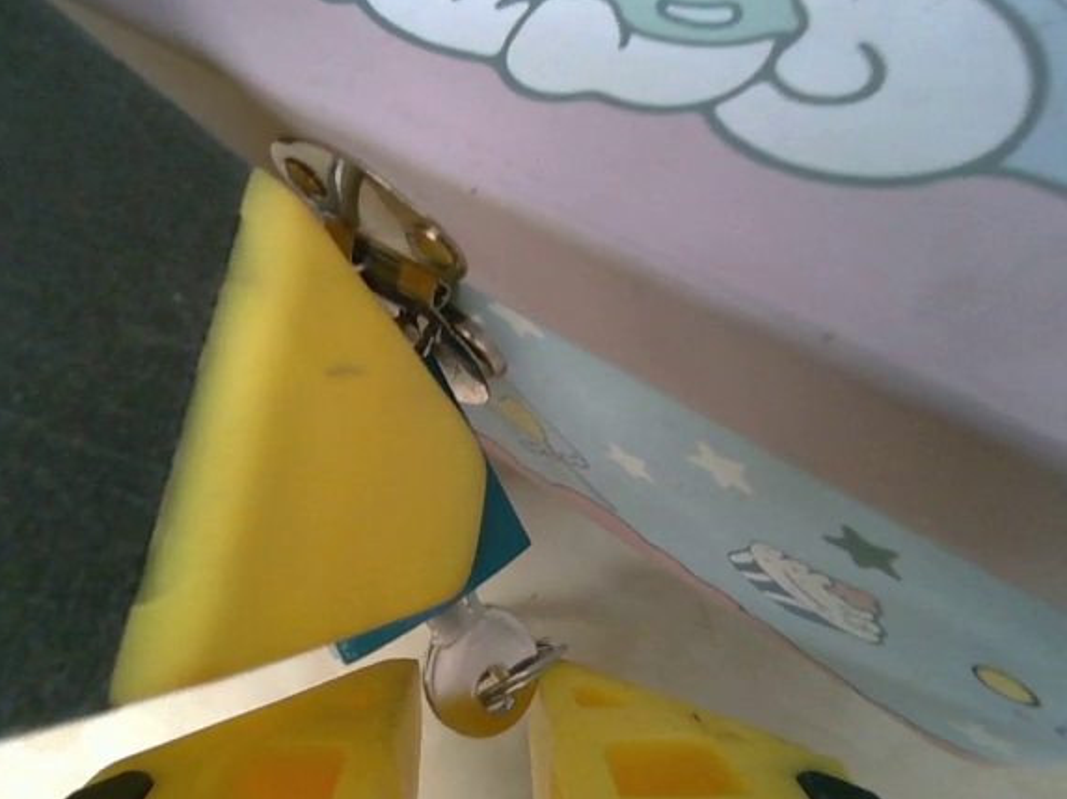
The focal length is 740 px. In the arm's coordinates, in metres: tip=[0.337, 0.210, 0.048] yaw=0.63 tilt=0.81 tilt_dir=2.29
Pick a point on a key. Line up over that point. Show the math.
Key: at (472, 677)
Going straight down, the gripper lands at: (477, 696)
Gap right in the picture ≈ 0.000 m
Gap up in the picture ≈ 0.002 m
Picture right, in the arm's axes = (cos(yaw), sin(yaw)) = (cos(0.63), sin(0.63)) = (0.808, 0.589)
Picture up, in the arm's axes = (-sin(yaw), cos(yaw)) = (-0.589, 0.808)
Move = gap right × picture right + gap up × picture up = 0.000 × (0.808, 0.589) + 0.002 × (-0.589, 0.808) = (-0.001, 0.002) m
New position = tip + move = (0.337, 0.210) + (-0.001, 0.002) = (0.336, 0.212) m
Length of the move = √((-0.001)² + 0.002²) = 0.002 m
Lined up already (within 0.02 m)? 0.002 < 0.02, so yes
